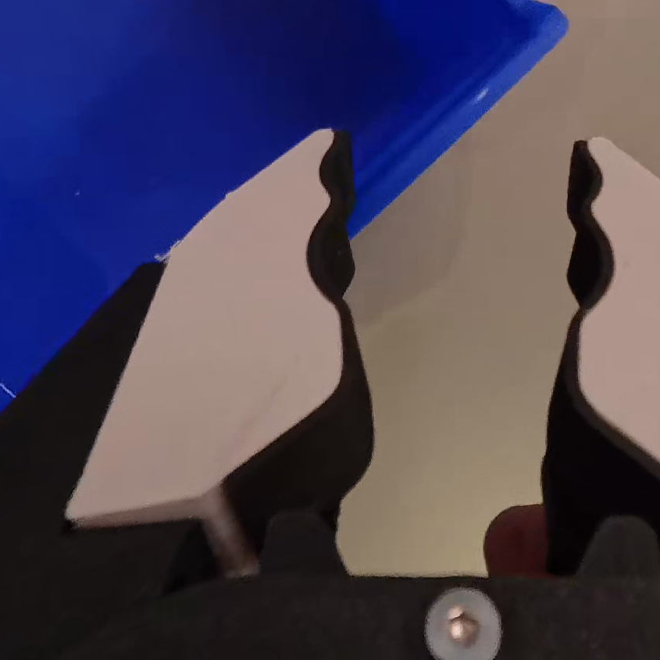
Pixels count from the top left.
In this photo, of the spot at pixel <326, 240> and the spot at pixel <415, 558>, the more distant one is the spot at pixel <415, 558>.
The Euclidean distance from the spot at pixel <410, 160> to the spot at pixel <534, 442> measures 0.152 meters.
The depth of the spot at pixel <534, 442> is 0.247 meters.
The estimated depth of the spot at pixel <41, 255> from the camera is 0.241 meters.
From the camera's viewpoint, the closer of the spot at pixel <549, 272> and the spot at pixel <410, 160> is the spot at pixel <410, 160>.
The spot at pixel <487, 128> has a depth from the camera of 0.213 meters.
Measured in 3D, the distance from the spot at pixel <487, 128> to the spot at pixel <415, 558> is 0.167 meters.
